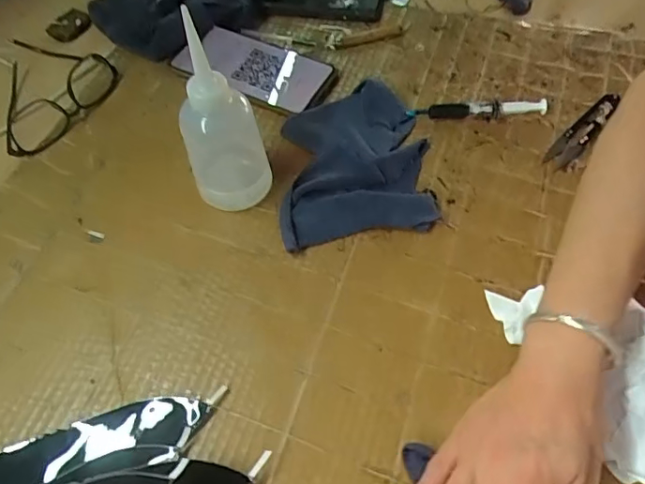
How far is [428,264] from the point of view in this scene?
0.432 m

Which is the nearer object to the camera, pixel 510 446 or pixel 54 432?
pixel 510 446

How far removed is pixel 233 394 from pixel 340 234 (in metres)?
0.153

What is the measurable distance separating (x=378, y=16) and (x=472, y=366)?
0.392 meters

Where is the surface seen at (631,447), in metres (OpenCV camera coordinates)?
(0.199, 0.133, 0.346)

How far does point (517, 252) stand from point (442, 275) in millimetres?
64

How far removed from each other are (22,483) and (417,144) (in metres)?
0.399

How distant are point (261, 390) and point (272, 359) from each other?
0.024 meters

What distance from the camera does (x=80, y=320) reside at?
1.373 ft

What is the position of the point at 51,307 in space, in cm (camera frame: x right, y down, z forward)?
(-21.5, 5.2, 42.5)

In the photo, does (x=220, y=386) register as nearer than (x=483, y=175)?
Yes

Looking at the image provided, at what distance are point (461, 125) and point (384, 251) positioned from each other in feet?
0.506

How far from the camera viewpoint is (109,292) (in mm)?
430

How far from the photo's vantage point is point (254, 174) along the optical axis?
448 mm

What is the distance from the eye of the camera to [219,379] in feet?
1.279

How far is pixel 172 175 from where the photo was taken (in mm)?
482

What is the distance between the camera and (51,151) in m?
0.503

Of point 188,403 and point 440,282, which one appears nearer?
point 188,403

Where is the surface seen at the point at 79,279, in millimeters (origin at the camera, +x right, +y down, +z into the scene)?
(-198, 31, 437)

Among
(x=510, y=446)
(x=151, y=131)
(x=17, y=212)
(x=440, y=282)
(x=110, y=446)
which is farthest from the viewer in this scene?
(x=151, y=131)

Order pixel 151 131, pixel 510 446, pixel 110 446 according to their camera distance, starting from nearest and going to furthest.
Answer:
pixel 510 446 → pixel 110 446 → pixel 151 131

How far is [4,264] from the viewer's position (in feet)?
1.451

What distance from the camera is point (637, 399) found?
0.354m
